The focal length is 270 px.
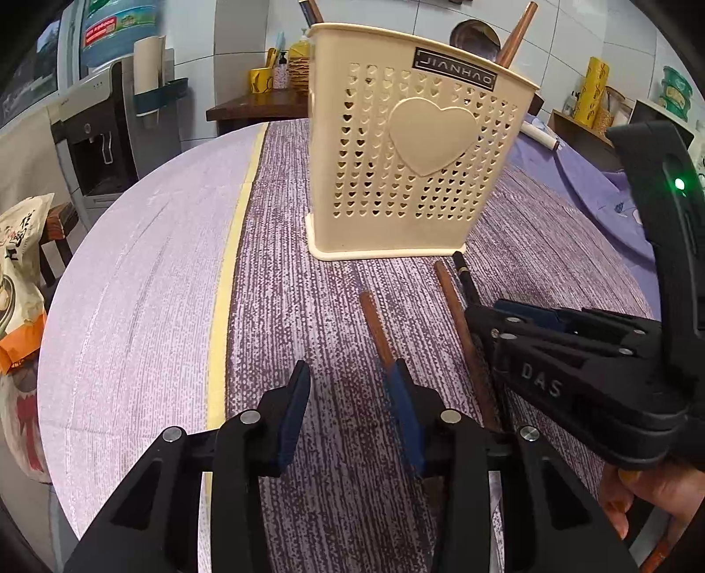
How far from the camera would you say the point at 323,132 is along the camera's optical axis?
122 millimetres

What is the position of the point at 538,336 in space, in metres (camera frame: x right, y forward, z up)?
(0.078, 0.094, -0.017)

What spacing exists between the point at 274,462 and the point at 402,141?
0.156m

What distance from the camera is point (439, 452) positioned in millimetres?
63

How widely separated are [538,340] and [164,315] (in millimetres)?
206

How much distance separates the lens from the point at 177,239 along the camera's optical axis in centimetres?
19.3

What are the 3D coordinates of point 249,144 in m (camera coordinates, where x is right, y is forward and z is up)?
(-0.150, 0.327, 0.221)

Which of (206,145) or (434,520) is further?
(206,145)

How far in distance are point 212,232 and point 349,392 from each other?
0.561 feet

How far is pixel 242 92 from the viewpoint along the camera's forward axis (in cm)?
71.4

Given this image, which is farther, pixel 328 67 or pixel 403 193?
pixel 403 193

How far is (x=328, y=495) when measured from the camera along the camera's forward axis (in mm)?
98

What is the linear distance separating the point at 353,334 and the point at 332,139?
0.359 ft

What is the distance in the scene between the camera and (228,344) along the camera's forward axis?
142 mm

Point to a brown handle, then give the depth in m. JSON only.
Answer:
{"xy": [375, 326], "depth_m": 0.159}

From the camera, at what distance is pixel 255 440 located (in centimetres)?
6.8

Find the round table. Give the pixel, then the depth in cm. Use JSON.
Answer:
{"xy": [308, 308], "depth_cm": 16.5}

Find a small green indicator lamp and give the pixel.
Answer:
(679, 184)

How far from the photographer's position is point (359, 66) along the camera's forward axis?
0.093 metres

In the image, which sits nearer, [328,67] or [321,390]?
[328,67]
